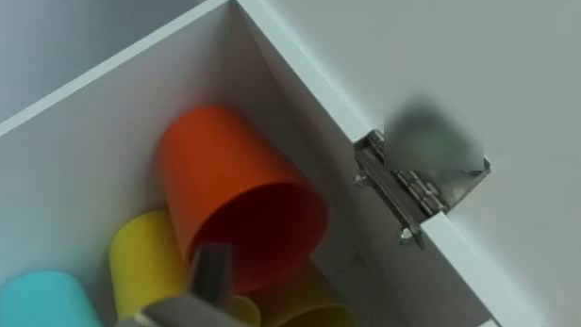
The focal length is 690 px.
### how far the yellow cup near (144, 264) from the orange cup near (232, 178)
I need it in m. A rough figure will do. Leave out the unit.
0.09

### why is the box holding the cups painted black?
it's not black, it's white.

### What depth does the camera see the blue cup near (45, 311) at, in m? A rough figure will do. Leave out the unit.
0.38

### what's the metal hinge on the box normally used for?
it joins two parts so one can swing open and shut.

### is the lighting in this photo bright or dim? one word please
dim

### Where along the depth axis is the yellow cup near (144, 264), counting from the camera, in m? A rough figure will do. Leave out the unit.
0.38

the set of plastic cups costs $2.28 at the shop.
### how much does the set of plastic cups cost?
the set of plastic cups costs $2.28.

